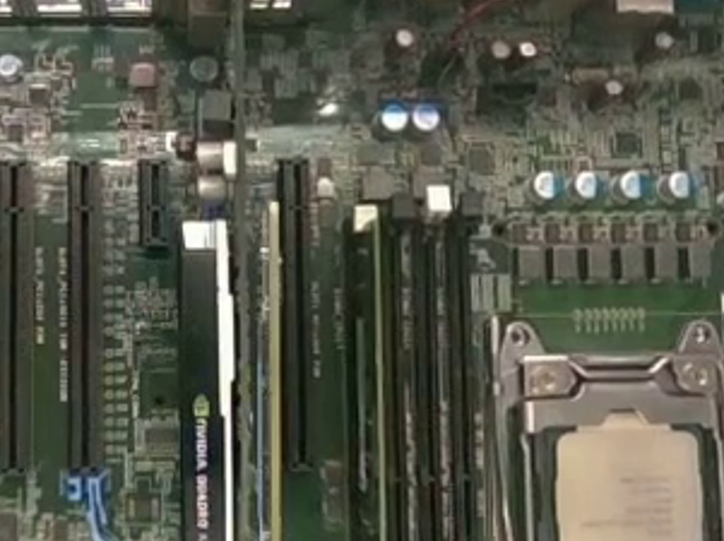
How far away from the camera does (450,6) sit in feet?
0.95

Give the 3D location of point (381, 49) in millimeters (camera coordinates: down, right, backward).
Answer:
(-67, 5, -294)

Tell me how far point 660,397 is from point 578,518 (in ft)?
0.14

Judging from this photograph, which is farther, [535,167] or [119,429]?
[535,167]

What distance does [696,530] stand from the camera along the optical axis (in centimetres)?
29.4

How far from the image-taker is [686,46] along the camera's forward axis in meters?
0.31

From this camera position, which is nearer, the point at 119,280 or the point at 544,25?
the point at 119,280

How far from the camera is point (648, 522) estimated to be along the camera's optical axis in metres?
0.29

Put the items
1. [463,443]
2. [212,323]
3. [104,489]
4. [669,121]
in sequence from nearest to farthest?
[212,323]
[104,489]
[463,443]
[669,121]

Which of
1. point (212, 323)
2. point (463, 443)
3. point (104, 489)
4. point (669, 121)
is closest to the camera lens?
point (212, 323)

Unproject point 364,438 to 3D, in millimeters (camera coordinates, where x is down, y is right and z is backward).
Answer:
(49, 0, -282)

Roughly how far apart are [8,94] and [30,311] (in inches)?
2.57

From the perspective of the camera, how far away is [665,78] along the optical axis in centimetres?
31.1

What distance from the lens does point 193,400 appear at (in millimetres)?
208

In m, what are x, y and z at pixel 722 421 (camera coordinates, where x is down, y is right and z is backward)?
(0.045, 0.106, -0.303)

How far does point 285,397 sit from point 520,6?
136mm

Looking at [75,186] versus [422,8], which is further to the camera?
[422,8]

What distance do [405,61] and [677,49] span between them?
86 mm

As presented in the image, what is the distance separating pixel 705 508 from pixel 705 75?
132 mm

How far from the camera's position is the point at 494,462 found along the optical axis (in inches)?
11.41

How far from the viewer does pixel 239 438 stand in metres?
0.21

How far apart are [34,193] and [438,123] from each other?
4.83 inches

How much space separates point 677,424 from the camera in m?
0.30
